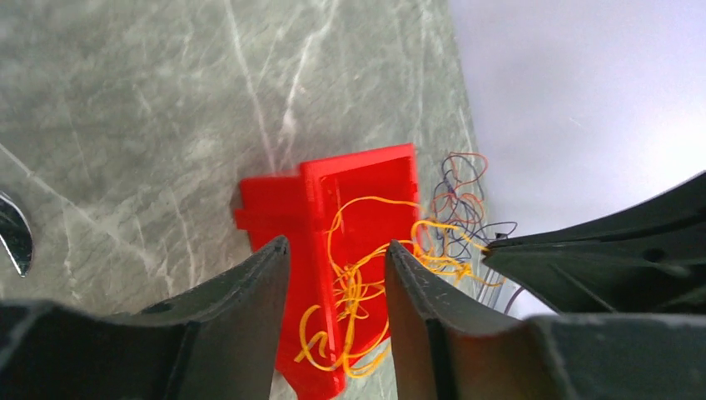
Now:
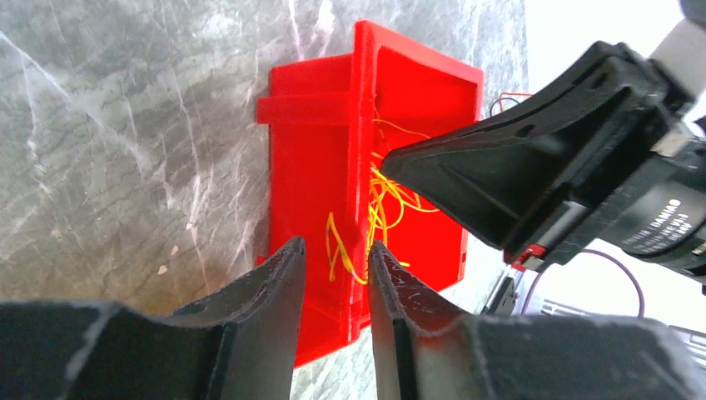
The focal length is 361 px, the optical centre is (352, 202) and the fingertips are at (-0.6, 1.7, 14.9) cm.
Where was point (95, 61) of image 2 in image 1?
[113, 193]
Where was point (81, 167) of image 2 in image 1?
[102, 274]
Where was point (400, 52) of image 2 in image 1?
[337, 171]
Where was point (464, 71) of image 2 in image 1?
[396, 153]
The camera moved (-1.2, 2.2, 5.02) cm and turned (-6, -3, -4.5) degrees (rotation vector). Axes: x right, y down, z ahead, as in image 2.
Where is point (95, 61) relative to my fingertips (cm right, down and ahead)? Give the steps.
Same point in image 1: (113, 193)
Lens distortion: small
Corrected for the turn = (113, 193) rotated by (6, 3, 4.5) degrees = (140, 138)
Disparity in y = 138 - 61 = 77 px
Pixels from centre = 138 - 202 = -64 px
Depth = (focal length * move down - pixels from centre * move ahead) / disparity = (361 * 2.2 - (-64) * 5.02) / 77 = (794.2 - (-321.28)) / 77 = 1115.48 / 77 = 14.5 cm
Right of the camera ~ -10.5 cm
Down from the camera ~ -5.8 cm
From the fingertips = (right, down, depth) - fingertips = (-10.5, -5.8, 14.5) - (-0.6, 1.7, 14.9) = (-9.9, -7.5, -0.4) cm
Is that point where the fingertips would close? no
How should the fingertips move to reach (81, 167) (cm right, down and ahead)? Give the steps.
Same point in image 1: (102, 274)
Lens distortion: small
Corrected for the turn = (102, 274) rotated by (6, 3, 4.5) degrees = (129, 216)
Disparity in y = 216 - 167 = 49 px
Pixels from centre = 216 - 202 = 14 px
Depth = (focal length * move down - pixels from centre * move ahead) / disparity = (361 * 2.2 - 14 * 5.02) / 49 = (794.2 - 70.28) / 49 = 723.92 / 49 = 14.8 cm
Right of the camera ~ -11.3 cm
Down from the camera ~ -1.5 cm
From the fingertips = (right, down, depth) - fingertips = (-11.3, -1.5, 14.8) - (-0.6, 1.7, 14.9) = (-10.7, -3.2, -0.1) cm
Is that point where the fingertips would close? no
